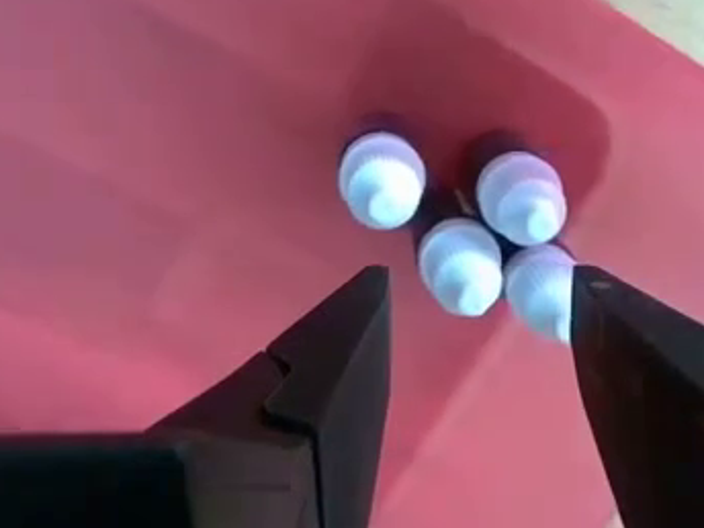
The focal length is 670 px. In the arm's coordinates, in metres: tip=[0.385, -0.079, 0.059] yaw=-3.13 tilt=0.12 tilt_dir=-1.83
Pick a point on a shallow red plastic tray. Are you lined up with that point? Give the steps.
Shallow red plastic tray: at (101, 1)
Where the gripper would land: (471, 243)
Error right in the image ≈ -0.082 m
Error up in the image ≈ 0.048 m
Image right, in the arm's axes = (cos(yaw), sin(yaw)) = (cos(-3.13), sin(-3.13)) = (-1.000, -0.012)
Image up, in the arm's axes = (-sin(yaw), cos(yaw)) = (0.012, -1.000)
Move = error right × image right + error up × image up = -0.082 × (-1.000, -0.012) + 0.048 × (0.012, -1.000) = (0.083, -0.047) m
New position = tip + move = (0.385, -0.079) + (0.083, -0.047) = (0.468, -0.126) m
Distance to move = √(0.083² + (-0.047)²) = 0.095 m
Lined up (within 0.02 m)? 0.095 ≥ 0.02, so no
